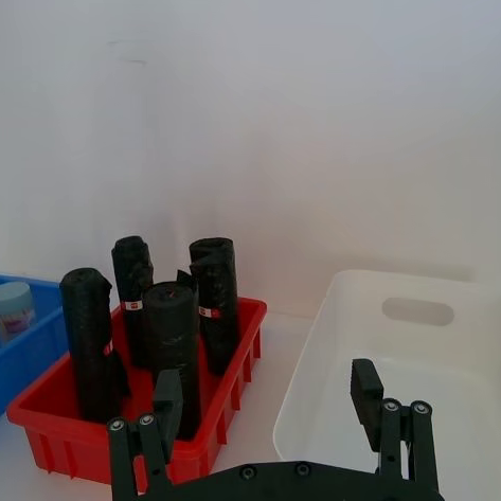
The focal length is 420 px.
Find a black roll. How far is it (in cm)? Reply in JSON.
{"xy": [212, 254], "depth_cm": 43.1}
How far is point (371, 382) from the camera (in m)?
0.151
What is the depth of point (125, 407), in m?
0.447
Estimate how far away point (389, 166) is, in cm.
51.1
